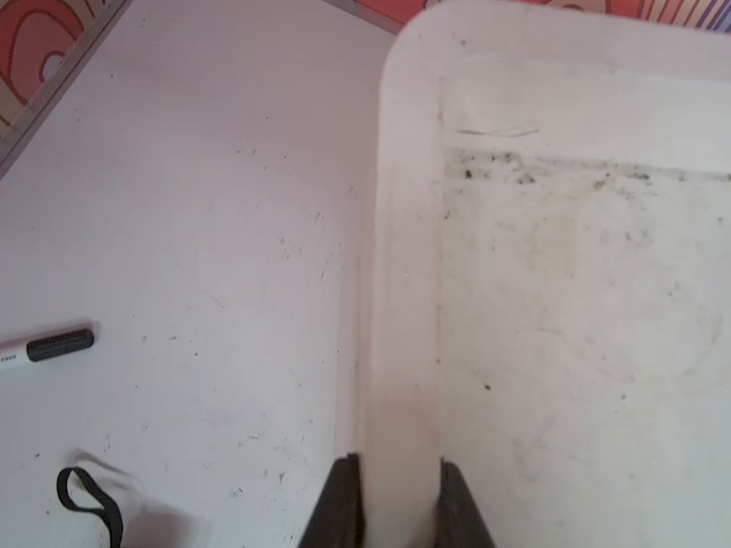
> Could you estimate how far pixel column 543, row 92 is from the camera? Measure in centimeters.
9.8
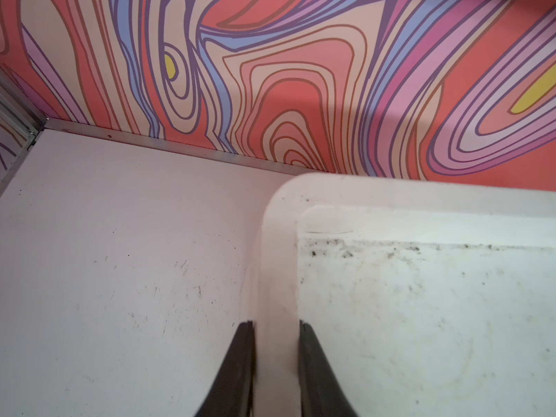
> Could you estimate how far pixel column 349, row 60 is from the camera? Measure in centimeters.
29.2
